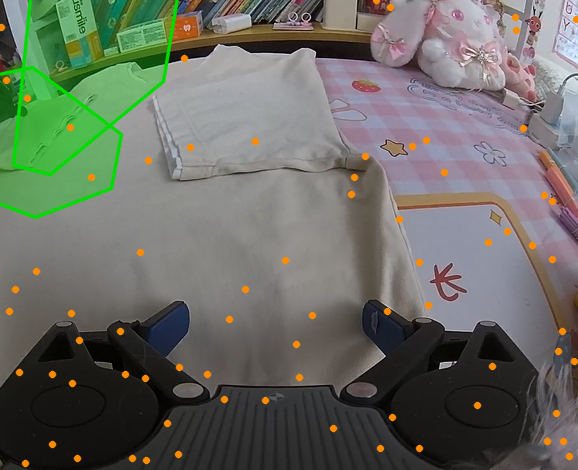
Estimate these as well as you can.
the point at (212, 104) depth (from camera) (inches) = 11.5
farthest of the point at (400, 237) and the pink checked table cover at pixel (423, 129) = pink checked table cover at pixel (423, 129)
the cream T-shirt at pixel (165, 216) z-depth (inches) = 7.8
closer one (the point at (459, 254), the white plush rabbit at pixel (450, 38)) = point at (459, 254)
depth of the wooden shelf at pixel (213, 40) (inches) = 15.2
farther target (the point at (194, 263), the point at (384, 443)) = point at (194, 263)
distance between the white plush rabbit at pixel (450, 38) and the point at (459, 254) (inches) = 13.3
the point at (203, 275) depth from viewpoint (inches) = 6.7
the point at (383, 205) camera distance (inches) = 7.3
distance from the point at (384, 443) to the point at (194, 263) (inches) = 6.1
